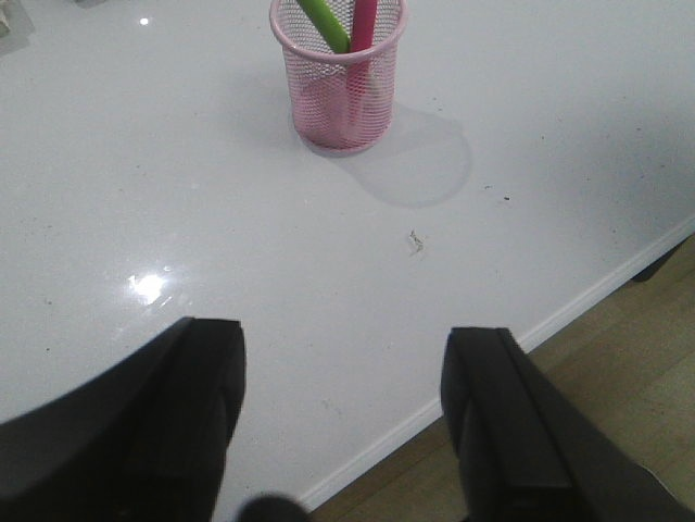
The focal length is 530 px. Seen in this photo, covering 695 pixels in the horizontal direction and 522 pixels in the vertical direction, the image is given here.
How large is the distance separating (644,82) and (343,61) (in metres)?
0.259

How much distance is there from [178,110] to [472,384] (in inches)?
15.73

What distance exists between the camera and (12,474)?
63 mm

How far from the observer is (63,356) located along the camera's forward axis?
1.111 ft

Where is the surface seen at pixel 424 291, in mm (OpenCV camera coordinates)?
(50, 36, 351)

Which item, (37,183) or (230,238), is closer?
(230,238)

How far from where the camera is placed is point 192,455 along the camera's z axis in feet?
0.250

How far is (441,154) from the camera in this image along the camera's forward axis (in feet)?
1.322

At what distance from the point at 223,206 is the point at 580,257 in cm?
25.1

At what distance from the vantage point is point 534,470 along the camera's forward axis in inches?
2.94

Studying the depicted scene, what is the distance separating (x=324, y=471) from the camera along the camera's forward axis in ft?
0.991

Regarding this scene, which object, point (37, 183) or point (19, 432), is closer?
point (19, 432)

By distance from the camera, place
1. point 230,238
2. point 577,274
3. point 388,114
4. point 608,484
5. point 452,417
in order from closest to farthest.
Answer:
point 608,484
point 452,417
point 577,274
point 230,238
point 388,114

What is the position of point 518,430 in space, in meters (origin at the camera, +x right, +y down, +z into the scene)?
(0.026, 0.030, 0.082)

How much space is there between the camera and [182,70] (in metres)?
0.457

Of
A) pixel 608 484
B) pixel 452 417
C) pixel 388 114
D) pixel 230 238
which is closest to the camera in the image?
pixel 608 484

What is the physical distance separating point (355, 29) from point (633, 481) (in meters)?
0.321

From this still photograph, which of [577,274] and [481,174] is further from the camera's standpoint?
[481,174]

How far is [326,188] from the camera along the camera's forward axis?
39.3cm

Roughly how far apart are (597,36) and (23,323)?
0.490 meters

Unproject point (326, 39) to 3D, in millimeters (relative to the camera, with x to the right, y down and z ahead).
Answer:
(-14, -129, 349)

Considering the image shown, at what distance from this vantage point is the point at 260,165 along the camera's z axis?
40.6cm

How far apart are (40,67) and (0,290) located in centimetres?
21.3
